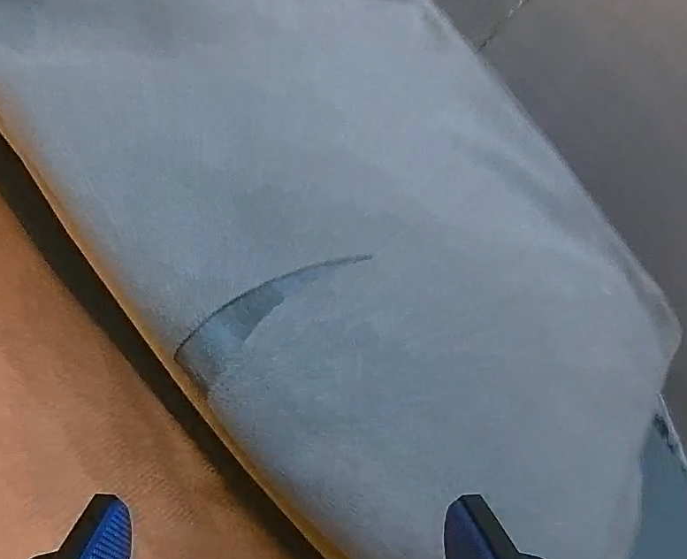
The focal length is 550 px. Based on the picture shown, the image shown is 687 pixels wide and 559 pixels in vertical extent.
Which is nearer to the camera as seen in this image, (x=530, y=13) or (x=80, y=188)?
(x=80, y=188)

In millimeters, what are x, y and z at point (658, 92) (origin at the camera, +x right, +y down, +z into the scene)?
(584, -361, 842)

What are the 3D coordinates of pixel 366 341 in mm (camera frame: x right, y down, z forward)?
(7, 18, 160)

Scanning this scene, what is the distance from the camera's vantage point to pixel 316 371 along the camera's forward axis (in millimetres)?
146

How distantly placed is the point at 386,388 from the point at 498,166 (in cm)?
14.3

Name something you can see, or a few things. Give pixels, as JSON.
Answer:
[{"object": "dark board", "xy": [67, 239]}]

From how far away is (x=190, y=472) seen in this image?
0.540 feet

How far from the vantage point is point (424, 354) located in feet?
0.554

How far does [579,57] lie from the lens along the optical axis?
900 mm

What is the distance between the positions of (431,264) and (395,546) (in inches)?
3.80

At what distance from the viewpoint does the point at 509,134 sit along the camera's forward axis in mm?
276

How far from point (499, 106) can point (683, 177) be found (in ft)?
2.704

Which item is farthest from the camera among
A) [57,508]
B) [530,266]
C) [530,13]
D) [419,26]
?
[530,13]

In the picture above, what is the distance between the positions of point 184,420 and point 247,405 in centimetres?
5.1

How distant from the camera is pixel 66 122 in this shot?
14.5cm

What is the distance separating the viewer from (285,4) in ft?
0.775

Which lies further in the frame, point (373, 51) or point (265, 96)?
point (373, 51)

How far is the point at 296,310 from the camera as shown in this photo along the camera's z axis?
0.502ft
